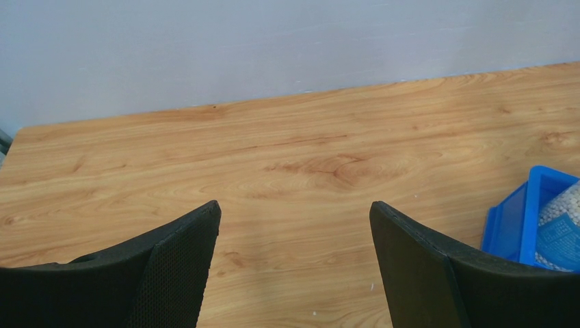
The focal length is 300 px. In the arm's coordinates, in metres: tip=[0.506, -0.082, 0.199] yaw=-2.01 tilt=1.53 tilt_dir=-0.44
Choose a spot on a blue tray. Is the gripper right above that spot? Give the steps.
Blue tray: at (510, 231)
Going straight down, the gripper lands at: (297, 297)
Offset right in the image ≈ 0.202 m
Offset up in the image ≈ 0.047 m
Image right, in the arm's axes = (cos(yaw), sin(yaw)) = (cos(-2.01), sin(-2.01)) = (-0.425, -0.905)
Image up, in the arm's axes = (-sin(yaw), cos(yaw)) = (0.905, -0.425)
Move = offset right × image right + offset up × image up = 0.202 × (-0.425, -0.905) + 0.047 × (0.905, -0.425) = (-0.043, -0.203) m
New position = tip + move = (0.506, -0.082) + (-0.043, -0.203) = (0.463, -0.285) m
Length of the move = √((-0.043)² + (-0.203)²) = 0.208 m
Lined up (within 0.02 m)? 0.208 ≥ 0.02, so no
